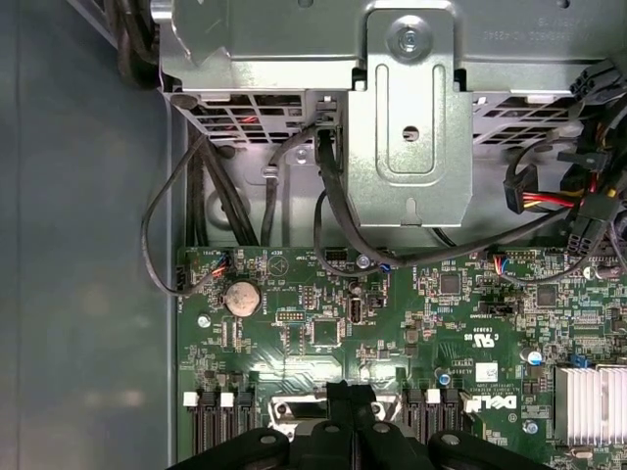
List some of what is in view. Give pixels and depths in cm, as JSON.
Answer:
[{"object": "silvery drive cage", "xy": [411, 109], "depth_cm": 14.7}]

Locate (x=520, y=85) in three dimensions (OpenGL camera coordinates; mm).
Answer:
(81, 61, -150)

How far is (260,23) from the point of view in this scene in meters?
0.146

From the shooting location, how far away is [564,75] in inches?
5.90

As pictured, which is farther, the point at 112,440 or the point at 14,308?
the point at 112,440

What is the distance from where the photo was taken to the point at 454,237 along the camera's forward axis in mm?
240

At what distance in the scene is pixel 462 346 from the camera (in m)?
0.230

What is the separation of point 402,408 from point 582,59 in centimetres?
19.5

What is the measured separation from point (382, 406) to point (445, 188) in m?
0.144

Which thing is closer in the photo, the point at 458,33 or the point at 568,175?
the point at 458,33

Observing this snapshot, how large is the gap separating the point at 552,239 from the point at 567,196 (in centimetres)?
7.9

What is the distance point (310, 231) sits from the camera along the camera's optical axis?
24.4 centimetres

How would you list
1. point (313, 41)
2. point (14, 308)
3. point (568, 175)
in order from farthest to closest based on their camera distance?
point (568, 175), point (313, 41), point (14, 308)

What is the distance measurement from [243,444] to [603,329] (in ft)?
0.765

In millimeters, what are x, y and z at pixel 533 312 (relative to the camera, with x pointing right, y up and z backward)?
(131, -43, -230)

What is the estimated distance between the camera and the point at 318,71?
14.9 cm

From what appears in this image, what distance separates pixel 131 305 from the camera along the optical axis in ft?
0.595

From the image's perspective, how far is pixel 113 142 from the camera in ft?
0.540
